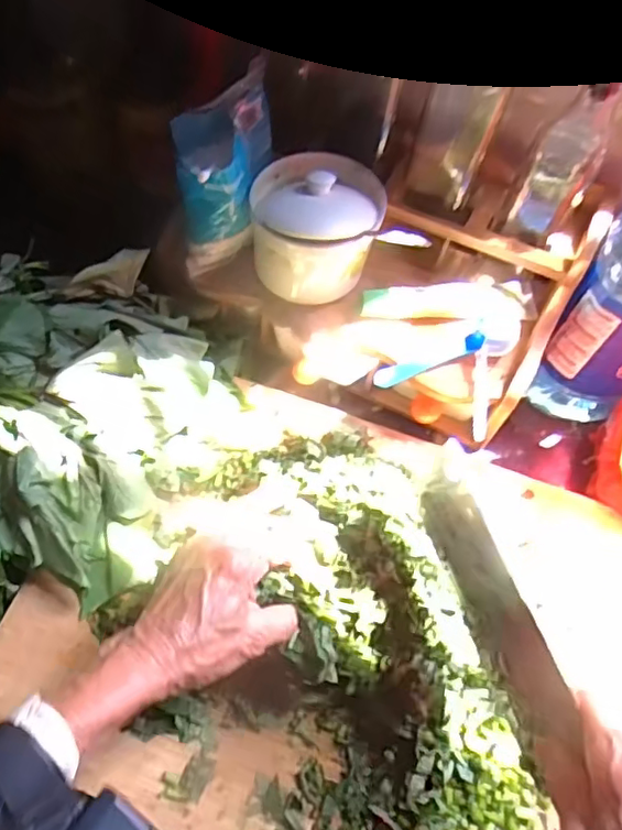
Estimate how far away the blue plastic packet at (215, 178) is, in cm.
49.8
